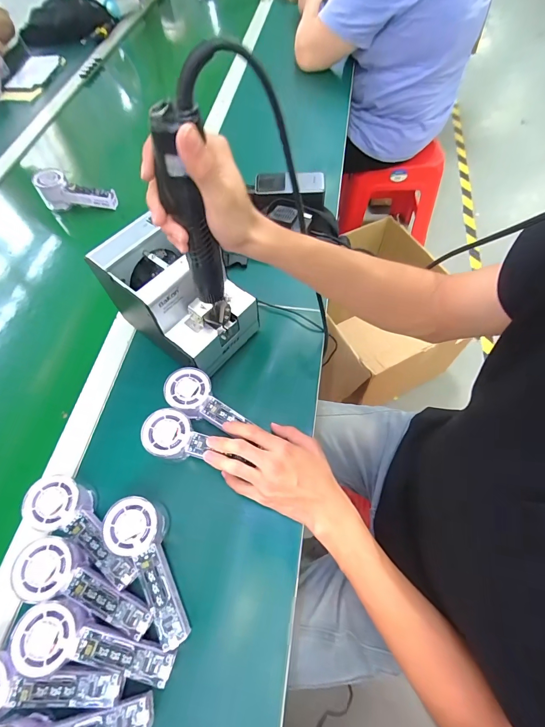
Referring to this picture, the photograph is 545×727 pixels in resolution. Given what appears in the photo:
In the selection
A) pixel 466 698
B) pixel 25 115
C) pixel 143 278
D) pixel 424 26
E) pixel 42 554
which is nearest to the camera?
pixel 466 698

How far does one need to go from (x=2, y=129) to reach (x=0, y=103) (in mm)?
63

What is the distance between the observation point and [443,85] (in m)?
1.014

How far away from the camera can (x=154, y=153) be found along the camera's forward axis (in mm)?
255

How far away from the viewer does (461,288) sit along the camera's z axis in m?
0.361

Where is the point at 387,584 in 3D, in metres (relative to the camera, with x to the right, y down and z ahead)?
(0.119, 0.229, 0.359)

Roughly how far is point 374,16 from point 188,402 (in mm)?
1059

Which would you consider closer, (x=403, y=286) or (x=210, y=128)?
(x=403, y=286)

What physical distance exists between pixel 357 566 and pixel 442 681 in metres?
0.112

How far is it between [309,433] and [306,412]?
0.034m

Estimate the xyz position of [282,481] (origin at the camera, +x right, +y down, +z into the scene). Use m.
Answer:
(0.012, 0.134, 0.394)

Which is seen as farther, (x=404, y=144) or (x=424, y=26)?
(x=404, y=144)

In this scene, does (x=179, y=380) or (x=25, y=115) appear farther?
(x=25, y=115)

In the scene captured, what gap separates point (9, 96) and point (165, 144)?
46.51 inches

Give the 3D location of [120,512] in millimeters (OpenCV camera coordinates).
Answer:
(-164, 161, 373)

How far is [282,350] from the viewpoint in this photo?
1.774 ft

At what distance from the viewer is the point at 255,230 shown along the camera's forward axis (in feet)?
1.030

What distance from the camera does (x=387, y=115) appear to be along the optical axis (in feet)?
3.449

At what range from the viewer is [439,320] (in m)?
0.384

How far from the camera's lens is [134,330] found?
0.554 metres

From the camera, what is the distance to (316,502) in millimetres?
390

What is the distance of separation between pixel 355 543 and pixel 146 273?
17.25 inches

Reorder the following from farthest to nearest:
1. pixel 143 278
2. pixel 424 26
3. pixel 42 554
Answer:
pixel 424 26, pixel 143 278, pixel 42 554
